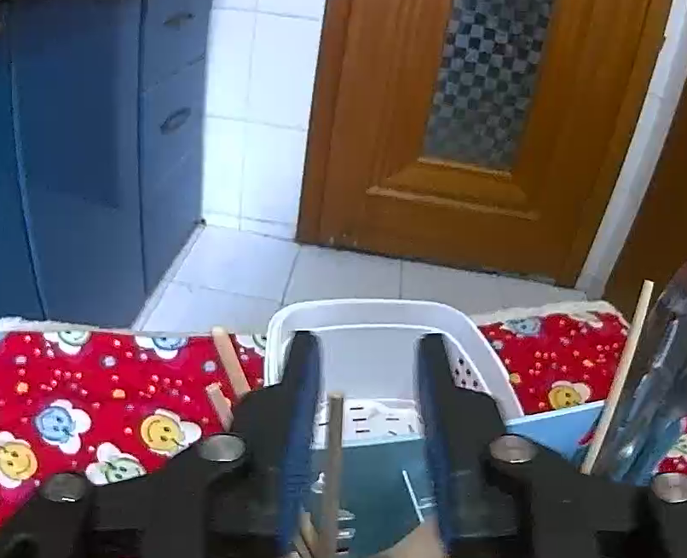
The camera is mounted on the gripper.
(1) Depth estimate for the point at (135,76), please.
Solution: 884 mm
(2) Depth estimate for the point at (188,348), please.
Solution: 369 mm
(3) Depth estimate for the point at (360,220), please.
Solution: 1461 mm
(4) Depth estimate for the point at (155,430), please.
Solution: 318 mm
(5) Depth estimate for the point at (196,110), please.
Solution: 1264 mm
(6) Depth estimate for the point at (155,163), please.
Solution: 1090 mm
